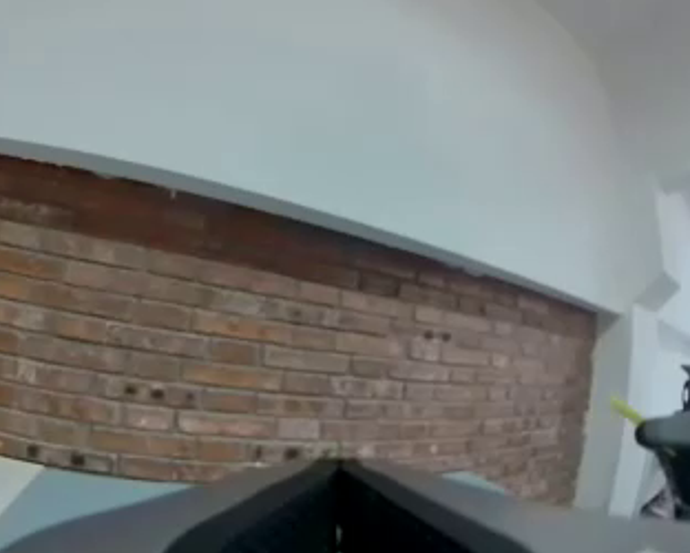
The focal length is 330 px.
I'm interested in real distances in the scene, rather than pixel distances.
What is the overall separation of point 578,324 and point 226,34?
68.68 inches

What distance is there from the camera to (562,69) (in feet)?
4.707

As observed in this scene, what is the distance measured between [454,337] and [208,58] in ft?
3.323

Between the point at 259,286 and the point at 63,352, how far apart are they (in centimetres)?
46.6

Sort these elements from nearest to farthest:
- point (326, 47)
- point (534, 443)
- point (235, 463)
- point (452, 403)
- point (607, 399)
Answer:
point (235, 463) < point (326, 47) < point (452, 403) < point (534, 443) < point (607, 399)

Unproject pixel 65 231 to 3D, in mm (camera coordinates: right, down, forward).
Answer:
(-605, -109, 599)

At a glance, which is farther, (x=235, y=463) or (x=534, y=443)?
(x=534, y=443)

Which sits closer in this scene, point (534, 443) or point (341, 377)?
point (341, 377)

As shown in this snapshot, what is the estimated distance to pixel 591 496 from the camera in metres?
1.238

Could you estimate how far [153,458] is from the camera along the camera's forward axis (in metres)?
0.614

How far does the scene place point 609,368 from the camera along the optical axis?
1380mm

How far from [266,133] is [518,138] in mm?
913

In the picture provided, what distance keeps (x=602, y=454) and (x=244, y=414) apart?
65.96 inches

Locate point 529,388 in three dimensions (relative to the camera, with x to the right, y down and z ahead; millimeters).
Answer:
(730, 428, 1188)

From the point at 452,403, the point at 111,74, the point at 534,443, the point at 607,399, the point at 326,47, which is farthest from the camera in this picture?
the point at 607,399

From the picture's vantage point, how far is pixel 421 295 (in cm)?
99.0

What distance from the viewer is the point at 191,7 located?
2.123 ft

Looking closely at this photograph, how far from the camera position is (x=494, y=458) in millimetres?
1064

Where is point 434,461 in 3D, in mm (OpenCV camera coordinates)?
(285, 573, 943)

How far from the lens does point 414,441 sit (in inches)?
36.13

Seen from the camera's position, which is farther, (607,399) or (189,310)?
(607,399)

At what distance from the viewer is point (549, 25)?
1497mm

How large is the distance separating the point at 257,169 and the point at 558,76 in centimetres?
161.2
